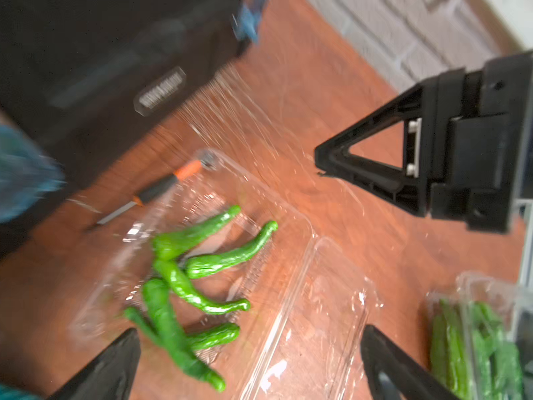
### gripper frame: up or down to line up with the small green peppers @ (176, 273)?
You'd move down.

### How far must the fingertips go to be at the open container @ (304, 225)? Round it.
approx 20 centimeters

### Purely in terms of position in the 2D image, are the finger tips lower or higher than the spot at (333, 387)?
In the 2D image, the finger tips appear higher than the spot at (333, 387).

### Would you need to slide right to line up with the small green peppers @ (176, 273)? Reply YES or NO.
NO

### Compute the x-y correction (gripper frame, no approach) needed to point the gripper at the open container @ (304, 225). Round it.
Shift 6 centimeters to the right and 6 centimeters down.

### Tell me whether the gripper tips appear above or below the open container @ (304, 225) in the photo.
In the photo, the gripper tips are below the open container @ (304, 225).

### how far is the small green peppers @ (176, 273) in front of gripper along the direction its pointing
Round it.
10 centimeters ahead.

